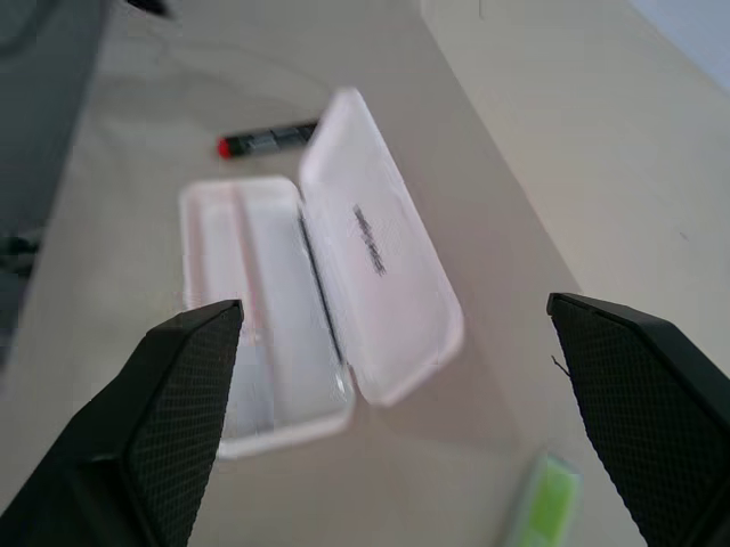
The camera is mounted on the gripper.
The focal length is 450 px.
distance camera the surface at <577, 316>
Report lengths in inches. 4
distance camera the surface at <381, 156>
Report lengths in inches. 10
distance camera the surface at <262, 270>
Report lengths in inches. 13
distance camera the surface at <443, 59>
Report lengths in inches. 21
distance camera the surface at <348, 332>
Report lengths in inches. 11
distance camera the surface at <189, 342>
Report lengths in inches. 3
